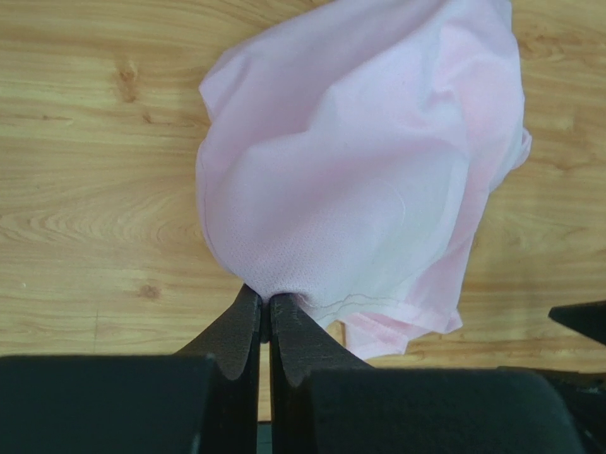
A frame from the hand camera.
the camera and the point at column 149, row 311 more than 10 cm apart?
yes

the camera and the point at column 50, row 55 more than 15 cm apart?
yes

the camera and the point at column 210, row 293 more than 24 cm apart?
yes

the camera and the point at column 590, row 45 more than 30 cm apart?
yes

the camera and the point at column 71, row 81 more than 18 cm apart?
yes

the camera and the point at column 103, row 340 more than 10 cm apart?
yes

